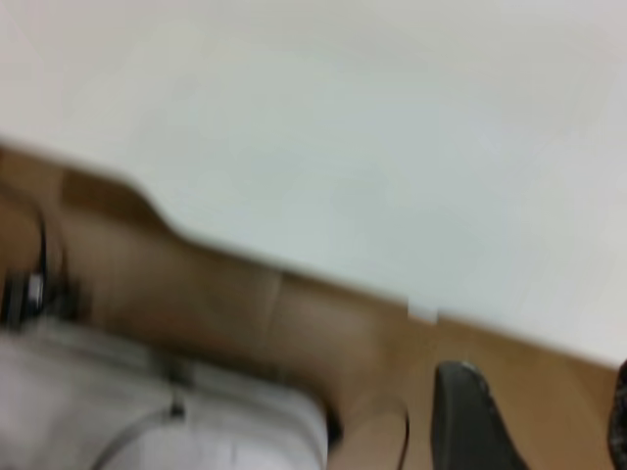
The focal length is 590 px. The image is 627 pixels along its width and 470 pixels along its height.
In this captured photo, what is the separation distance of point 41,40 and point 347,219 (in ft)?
0.82

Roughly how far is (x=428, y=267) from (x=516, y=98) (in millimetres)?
129

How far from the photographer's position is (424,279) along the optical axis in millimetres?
403

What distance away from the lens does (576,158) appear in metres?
0.40

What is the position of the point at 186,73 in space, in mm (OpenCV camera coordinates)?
(-84, -116, 416)

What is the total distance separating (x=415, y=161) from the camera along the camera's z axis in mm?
407

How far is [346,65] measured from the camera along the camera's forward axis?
16.18 inches

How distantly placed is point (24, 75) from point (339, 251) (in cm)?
25.3

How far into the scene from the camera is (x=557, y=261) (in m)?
0.40

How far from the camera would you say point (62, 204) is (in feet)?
1.44

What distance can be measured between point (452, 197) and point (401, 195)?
34 millimetres

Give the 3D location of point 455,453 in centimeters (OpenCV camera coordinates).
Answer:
(2.2, 3.2, 8.9)

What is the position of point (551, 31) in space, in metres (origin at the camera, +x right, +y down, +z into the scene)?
(0.163, -0.141, 0.405)

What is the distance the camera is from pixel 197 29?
0.42m

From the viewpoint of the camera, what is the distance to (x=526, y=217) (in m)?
0.40

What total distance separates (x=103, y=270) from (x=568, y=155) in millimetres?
337

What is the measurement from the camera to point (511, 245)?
40.2 centimetres

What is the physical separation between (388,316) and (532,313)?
0.10 meters
